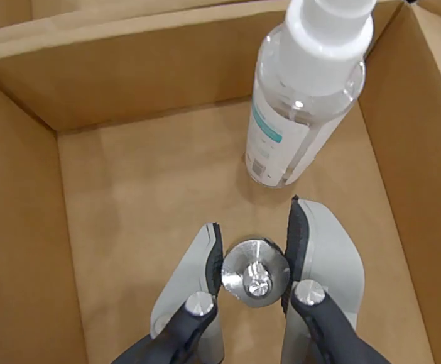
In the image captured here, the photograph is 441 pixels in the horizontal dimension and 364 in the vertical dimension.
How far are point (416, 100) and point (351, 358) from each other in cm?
15.1

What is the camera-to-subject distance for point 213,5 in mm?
159

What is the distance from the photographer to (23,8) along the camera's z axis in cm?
23.1

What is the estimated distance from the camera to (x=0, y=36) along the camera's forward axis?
0.157 metres

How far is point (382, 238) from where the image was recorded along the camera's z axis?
0.184m

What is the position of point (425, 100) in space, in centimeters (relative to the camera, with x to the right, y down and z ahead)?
(10.9, -4.5, 15.2)

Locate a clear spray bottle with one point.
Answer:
[310,62]

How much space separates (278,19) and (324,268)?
5.07 inches

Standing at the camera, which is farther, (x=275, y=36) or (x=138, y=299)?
(x=138, y=299)

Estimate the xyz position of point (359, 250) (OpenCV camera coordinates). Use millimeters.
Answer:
(90, 44, 183)

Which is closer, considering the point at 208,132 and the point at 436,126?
the point at 436,126

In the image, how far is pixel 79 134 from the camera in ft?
0.701

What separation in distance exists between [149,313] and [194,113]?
0.132 metres

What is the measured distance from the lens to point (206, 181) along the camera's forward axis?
201 millimetres

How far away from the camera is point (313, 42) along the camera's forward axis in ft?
0.291

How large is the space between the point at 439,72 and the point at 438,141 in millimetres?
34

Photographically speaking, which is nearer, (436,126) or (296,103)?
(296,103)

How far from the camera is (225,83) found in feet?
0.649
